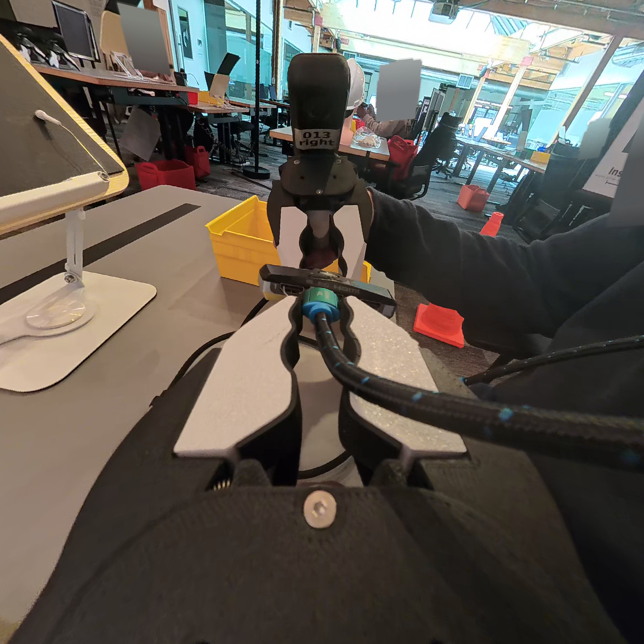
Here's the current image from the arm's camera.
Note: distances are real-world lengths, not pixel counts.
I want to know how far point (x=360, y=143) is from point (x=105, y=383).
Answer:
2.04 meters
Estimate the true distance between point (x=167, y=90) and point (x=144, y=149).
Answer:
0.99 meters
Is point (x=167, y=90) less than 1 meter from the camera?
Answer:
nope
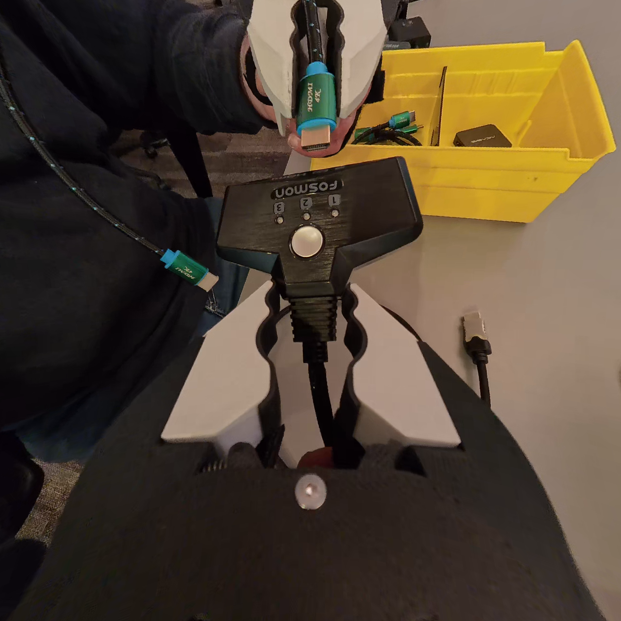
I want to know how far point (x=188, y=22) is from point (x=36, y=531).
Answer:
1.44 meters
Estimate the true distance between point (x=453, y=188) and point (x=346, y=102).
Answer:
0.24 meters
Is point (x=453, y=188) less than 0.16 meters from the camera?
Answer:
nope
